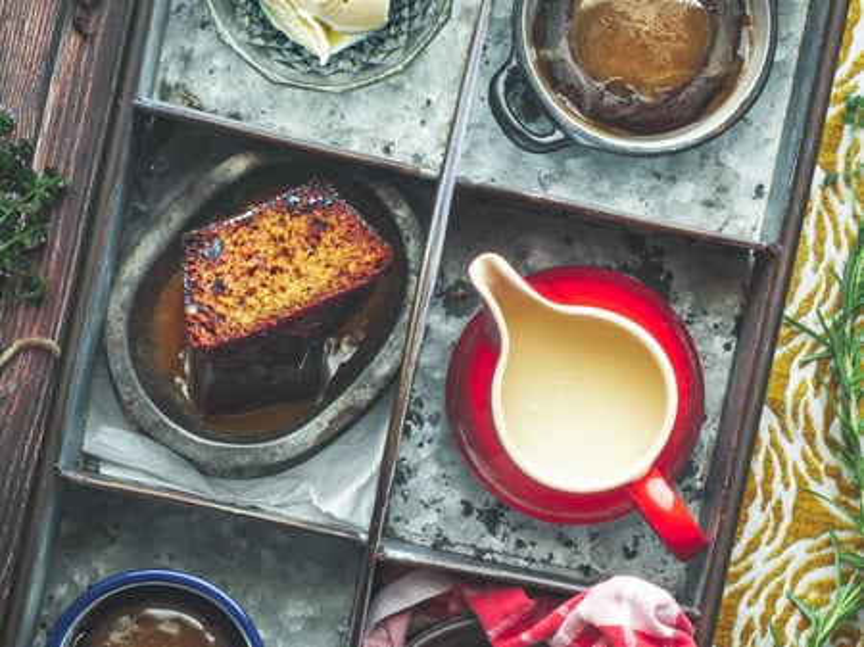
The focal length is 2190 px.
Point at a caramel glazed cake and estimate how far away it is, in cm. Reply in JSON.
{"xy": [273, 294], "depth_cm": 93.8}
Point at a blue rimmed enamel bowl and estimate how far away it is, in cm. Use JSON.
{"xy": [154, 613], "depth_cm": 92.7}
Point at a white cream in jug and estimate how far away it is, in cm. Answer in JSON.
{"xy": [580, 398], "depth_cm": 92.2}
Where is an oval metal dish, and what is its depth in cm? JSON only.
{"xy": [168, 260], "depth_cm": 94.4}
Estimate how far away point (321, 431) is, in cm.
92.4
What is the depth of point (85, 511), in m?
0.95
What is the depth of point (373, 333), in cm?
95.2
